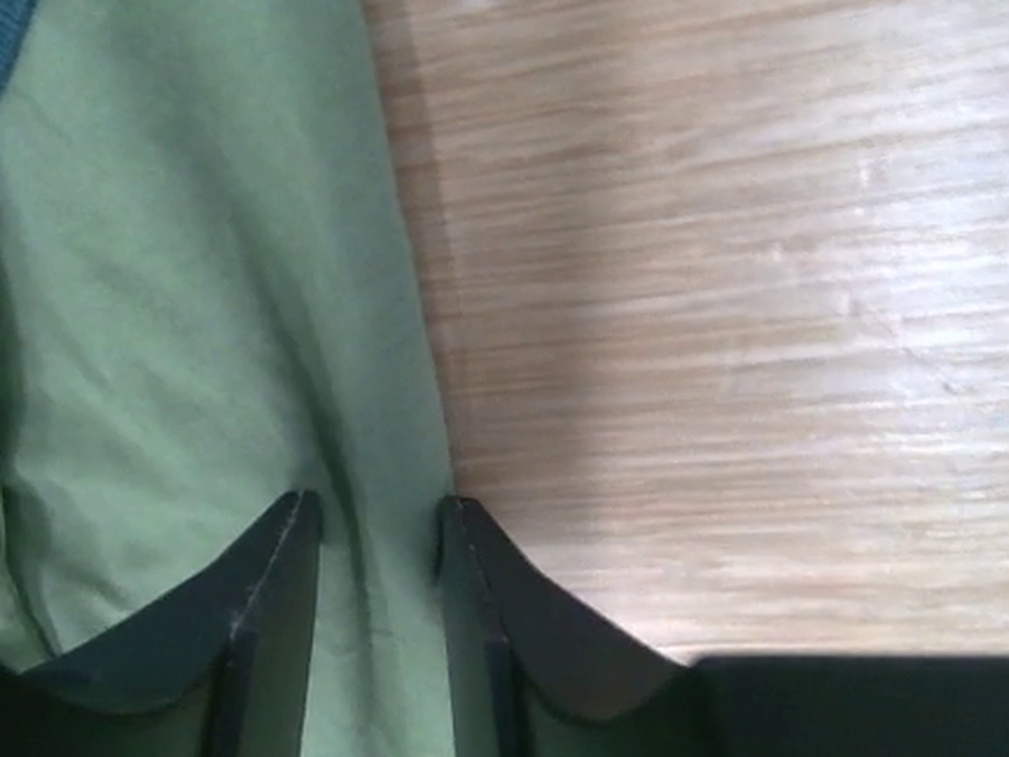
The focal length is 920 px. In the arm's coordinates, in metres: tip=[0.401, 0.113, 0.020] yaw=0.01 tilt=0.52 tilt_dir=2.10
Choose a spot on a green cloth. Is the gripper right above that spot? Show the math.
Green cloth: at (178, 339)
Spot straight below the gripper: (375, 511)
Gap right in the image ≈ -0.032 m
Gap up in the image ≈ 0.027 m
Image right, in the arm's axes = (cos(yaw), sin(yaw)) = (cos(0.01), sin(0.01)) = (1.000, 0.010)
Image up, in the arm's axes = (-sin(yaw), cos(yaw)) = (-0.010, 1.000)
Move = gap right × image right + gap up × image up = -0.032 × (1.000, 0.010) + 0.027 × (-0.010, 1.000) = (-0.032, 0.027) m
Goal = tip + move = (0.401, 0.113) + (-0.032, 0.027) = (0.369, 0.140) m
Length of the move = √((-0.032)² + 0.027²) = 0.042 m
Lined up (within 0.02 m)? 0.042 ≥ 0.02, so no
